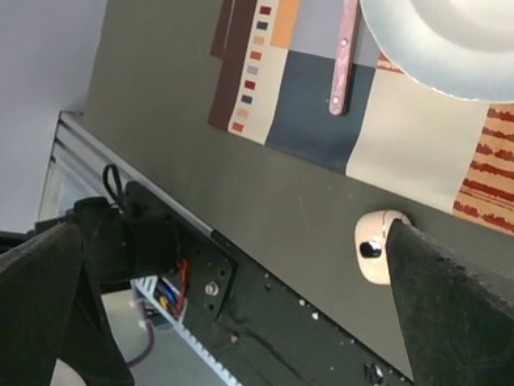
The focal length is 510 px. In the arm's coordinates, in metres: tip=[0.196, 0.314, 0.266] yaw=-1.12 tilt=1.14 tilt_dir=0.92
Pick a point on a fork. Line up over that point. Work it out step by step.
Fork: at (342, 41)
Going straight down, the gripper lands at: (503, 215)
Error right in the picture ≈ -0.118 m
Error up in the picture ≈ 0.136 m
Picture right, in the arm's axes = (cos(yaw), sin(yaw)) = (cos(-1.12), sin(-1.12)) = (0.436, -0.900)
Picture up, in the arm's axes = (-sin(yaw), cos(yaw)) = (0.900, 0.436)
Move = error right × picture right + error up × picture up = -0.118 × (0.436, -0.900) + 0.136 × (0.900, 0.436) = (0.071, 0.165) m
Goal = tip + move = (0.196, 0.314) + (0.071, 0.165) = (0.267, 0.479) m
Distance to move = √(0.071² + 0.165²) = 0.180 m
Already lined up (within 0.02 m)? 0.180 ≥ 0.02, so no
